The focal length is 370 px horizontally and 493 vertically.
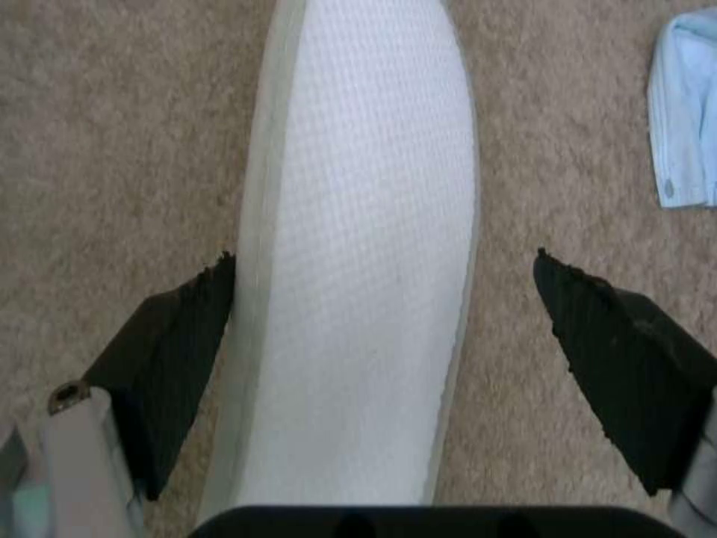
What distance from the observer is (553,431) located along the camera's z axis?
178mm

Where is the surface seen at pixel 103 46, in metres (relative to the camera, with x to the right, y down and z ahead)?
(-0.105, -0.068, 0.148)

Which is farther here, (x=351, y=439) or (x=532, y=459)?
(x=532, y=459)

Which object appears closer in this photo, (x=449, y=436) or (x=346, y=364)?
(x=346, y=364)

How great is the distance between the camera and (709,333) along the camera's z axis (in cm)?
21.3

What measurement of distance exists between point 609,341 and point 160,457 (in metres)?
0.106

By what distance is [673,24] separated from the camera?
22.7 cm

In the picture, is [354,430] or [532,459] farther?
[532,459]

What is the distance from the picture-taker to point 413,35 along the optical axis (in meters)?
0.156

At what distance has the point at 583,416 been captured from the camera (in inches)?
7.26

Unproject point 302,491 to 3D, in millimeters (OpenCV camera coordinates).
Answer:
(-18, 55, 118)

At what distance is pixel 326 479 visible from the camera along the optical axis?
4.84 inches

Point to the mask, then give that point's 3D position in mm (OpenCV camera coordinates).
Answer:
(683, 104), at (200, -76, 220)

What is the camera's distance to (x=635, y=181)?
0.699 ft

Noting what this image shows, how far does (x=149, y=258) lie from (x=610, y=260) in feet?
0.761

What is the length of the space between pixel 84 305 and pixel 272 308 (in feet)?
0.259

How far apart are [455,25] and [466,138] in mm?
56

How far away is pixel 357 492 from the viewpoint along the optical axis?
13.0 centimetres
